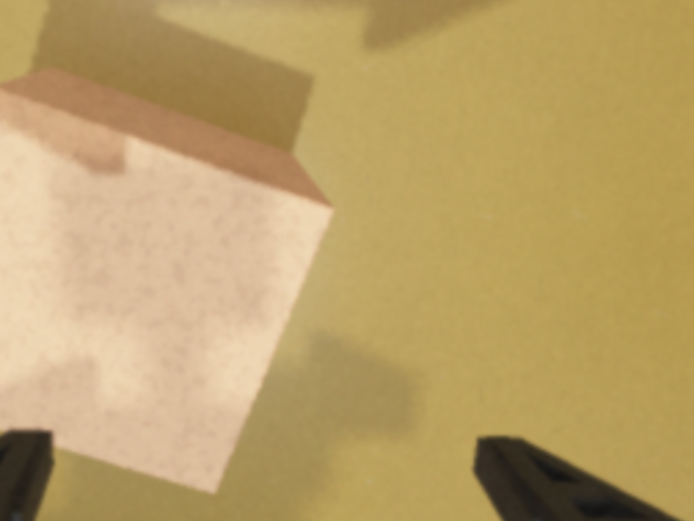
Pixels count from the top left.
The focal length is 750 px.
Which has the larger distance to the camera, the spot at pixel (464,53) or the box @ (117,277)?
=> spot at pixel (464,53)
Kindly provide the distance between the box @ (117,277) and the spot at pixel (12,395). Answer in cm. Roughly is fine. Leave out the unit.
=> 4
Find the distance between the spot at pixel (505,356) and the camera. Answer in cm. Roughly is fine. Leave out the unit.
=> 31
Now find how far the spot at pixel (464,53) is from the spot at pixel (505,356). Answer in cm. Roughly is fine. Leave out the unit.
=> 12
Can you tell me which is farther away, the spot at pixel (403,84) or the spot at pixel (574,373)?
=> spot at pixel (574,373)
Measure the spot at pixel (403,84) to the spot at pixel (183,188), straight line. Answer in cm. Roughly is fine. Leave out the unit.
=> 12
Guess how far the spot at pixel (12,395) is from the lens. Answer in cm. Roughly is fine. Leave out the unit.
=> 19
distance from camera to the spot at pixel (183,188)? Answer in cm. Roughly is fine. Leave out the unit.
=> 18
